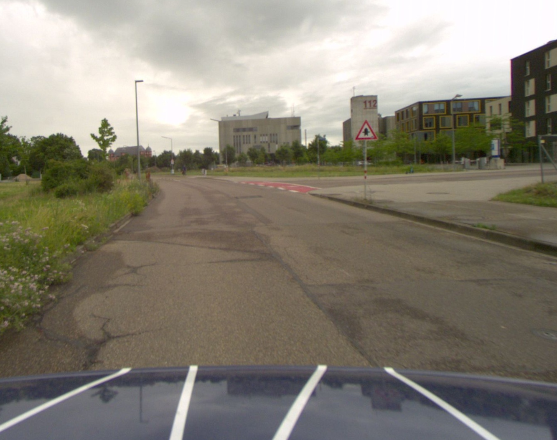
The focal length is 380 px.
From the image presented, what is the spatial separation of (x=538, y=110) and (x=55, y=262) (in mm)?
70472

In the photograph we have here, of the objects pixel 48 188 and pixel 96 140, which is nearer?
pixel 48 188

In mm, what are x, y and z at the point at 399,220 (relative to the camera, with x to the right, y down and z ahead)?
(3065, -70, 11454)

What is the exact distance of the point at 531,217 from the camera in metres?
11.7

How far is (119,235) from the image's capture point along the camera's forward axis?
9.66 m

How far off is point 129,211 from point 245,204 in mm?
6287

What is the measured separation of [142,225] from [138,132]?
17298 mm

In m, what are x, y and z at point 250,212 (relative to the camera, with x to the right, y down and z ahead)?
(-1.24, -0.28, 14.55)

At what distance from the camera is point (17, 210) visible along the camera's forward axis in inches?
520

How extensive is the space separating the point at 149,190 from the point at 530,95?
6366cm

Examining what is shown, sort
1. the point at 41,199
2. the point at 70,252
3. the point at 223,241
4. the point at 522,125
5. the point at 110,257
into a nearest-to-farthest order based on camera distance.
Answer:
1. the point at 70,252
2. the point at 110,257
3. the point at 223,241
4. the point at 41,199
5. the point at 522,125

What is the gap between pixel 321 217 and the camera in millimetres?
12934

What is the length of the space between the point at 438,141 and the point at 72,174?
239 ft

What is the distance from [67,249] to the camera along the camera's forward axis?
6370 mm

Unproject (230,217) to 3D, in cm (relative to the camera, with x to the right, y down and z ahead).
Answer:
(-183, -9, 1324)

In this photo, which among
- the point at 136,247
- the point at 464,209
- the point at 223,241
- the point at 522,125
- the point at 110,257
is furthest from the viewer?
the point at 522,125

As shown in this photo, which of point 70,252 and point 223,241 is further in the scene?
point 223,241

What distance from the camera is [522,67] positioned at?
64.3 meters

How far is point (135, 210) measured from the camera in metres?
12.9

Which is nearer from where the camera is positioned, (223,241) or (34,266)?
(34,266)

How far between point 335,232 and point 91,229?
5.98 meters

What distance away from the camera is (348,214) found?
13642 mm

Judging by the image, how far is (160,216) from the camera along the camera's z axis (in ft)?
43.6
